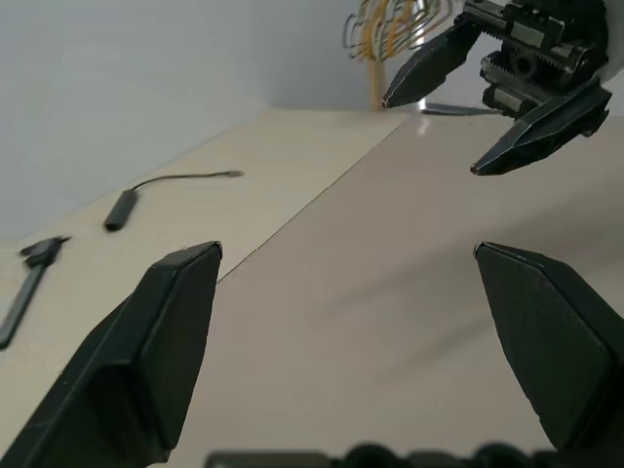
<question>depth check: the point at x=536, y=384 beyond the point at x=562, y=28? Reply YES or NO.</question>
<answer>NO.</answer>
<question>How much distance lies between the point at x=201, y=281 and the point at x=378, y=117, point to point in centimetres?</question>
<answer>The direct distance between the point at x=201, y=281 and the point at x=378, y=117 works out to 80.3 centimeters.</answer>
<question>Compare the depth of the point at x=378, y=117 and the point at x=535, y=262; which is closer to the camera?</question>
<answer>Of the point at x=378, y=117 and the point at x=535, y=262, the shallower in depth is the point at x=535, y=262.</answer>
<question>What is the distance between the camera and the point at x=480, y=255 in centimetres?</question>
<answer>The estimated depth of the point at x=480, y=255 from the camera is 10.5 centimeters.</answer>
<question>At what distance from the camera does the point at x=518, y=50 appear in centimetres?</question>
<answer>The range from the camera to the point at x=518, y=50 is 20.4 centimeters.</answer>
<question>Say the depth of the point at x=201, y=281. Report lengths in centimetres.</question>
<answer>The distance from the camera to the point at x=201, y=281 is 8.7 centimeters.</answer>
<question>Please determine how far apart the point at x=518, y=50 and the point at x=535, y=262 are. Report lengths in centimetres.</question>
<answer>The straight-line distance between the point at x=518, y=50 and the point at x=535, y=262 is 17.4 centimeters.</answer>
